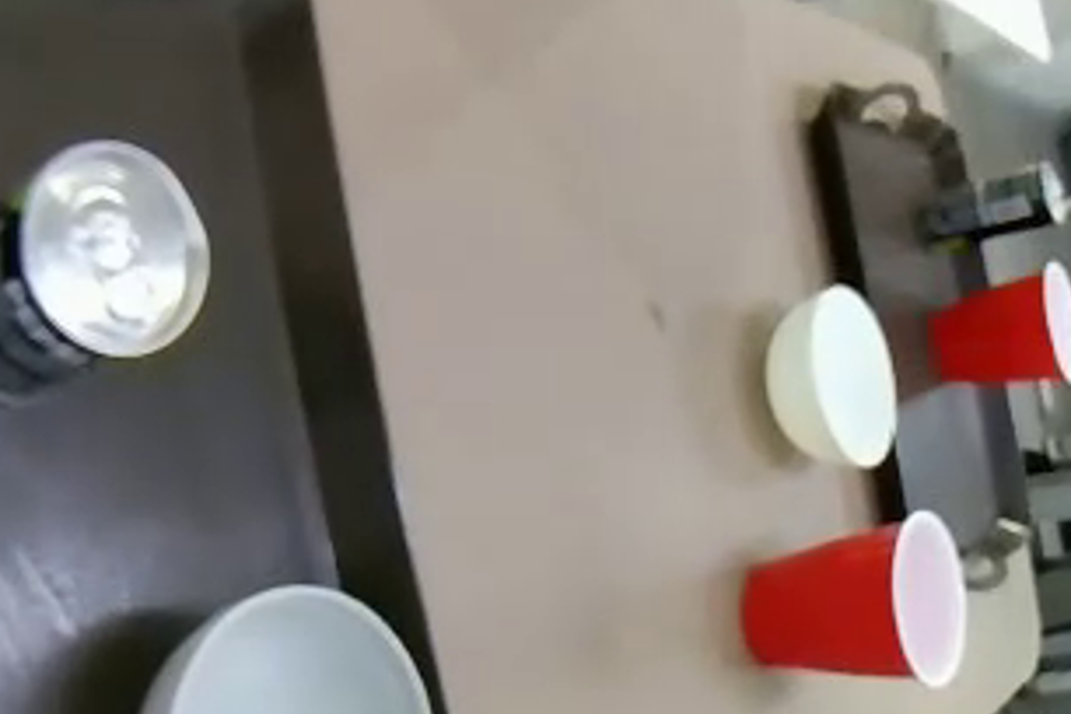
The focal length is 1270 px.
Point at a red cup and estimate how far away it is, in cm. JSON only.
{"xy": [869, 603], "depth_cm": 67.6}
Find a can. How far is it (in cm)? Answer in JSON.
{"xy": [82, 271], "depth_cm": 26.3}
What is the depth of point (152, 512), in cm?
40.1
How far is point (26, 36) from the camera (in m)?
0.363
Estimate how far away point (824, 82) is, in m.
0.929
